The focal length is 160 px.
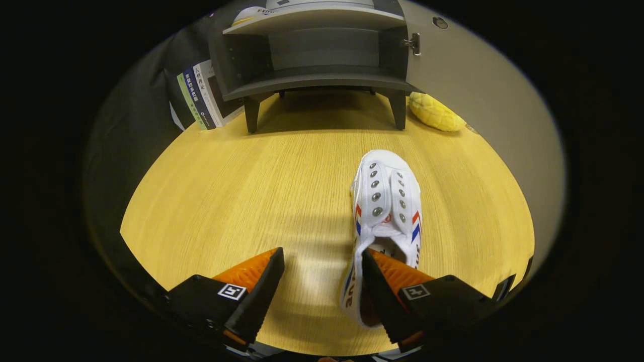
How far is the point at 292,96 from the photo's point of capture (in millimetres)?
465

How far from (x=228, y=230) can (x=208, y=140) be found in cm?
32.8

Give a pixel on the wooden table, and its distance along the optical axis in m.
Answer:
(226, 191), 0.236 m

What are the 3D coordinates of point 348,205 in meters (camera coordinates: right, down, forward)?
(0.028, 0.027, 0.208)

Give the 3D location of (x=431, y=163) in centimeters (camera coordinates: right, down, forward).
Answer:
(18.7, -4.9, 24.7)

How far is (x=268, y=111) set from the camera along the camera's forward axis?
406mm

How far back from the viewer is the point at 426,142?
0.284 m

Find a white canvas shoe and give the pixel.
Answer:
[386,196]

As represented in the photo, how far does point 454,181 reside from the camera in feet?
0.718

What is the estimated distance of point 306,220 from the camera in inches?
7.83

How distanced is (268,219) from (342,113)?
31.8 centimetres

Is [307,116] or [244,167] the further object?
[307,116]

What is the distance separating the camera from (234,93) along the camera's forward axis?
0.222 meters

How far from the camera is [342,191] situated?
22.2cm

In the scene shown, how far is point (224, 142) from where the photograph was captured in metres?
0.329

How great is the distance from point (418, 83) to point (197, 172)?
0.450 metres

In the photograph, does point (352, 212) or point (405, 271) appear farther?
point (352, 212)

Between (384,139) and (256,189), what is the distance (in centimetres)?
24.7

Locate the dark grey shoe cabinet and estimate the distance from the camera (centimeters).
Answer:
(322, 75), 23.1 centimeters

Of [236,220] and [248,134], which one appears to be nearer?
[236,220]
